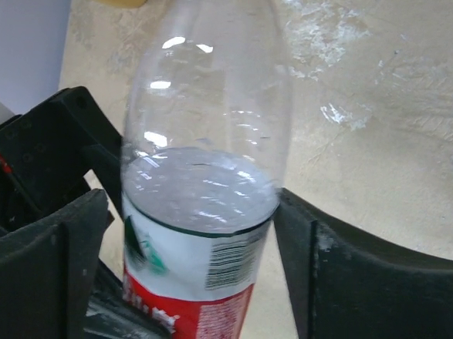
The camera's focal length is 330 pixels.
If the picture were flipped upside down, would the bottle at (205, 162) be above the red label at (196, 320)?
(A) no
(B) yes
A
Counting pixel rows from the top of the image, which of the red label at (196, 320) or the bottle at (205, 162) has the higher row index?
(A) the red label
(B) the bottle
A
